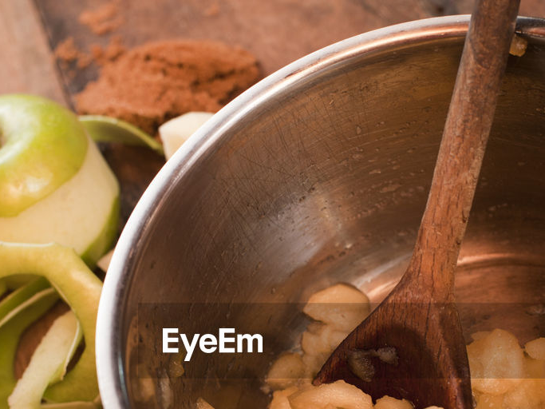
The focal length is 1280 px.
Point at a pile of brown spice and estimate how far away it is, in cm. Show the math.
Location: (163, 79)
Edge pixels: (77, 95), (258, 73)
Size in pixels = √((258 − 77)² + (95 − 73)²) = 182 px
True size ≈ 6.5 cm
Depth = focal length × true size ÷ size in pixels = 1280 × 6.5 ÷ 182 = 45.7 cm
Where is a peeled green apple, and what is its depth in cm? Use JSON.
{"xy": [18, 180], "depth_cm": 41.2}
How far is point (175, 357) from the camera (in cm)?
35.1
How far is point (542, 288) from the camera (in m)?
0.401
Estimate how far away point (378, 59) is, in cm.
35.1
